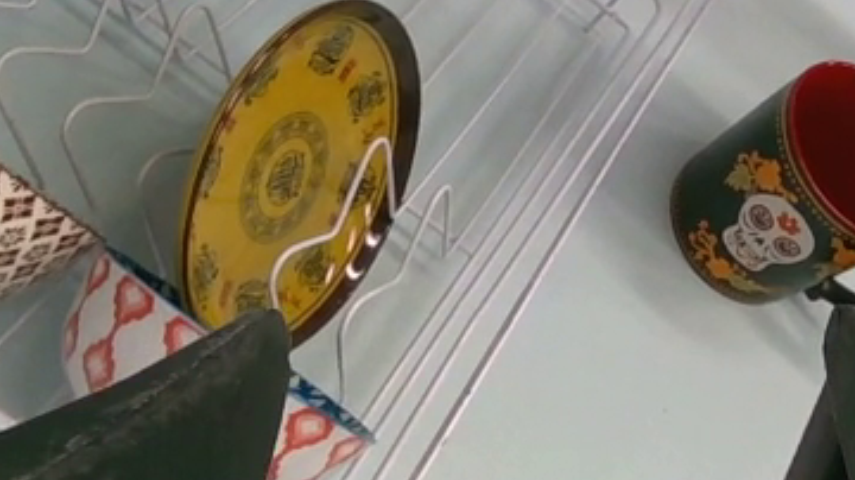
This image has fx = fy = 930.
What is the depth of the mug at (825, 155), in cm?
50.5
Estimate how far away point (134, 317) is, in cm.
28.1
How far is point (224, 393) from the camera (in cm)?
12.2
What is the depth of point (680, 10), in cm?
61.6
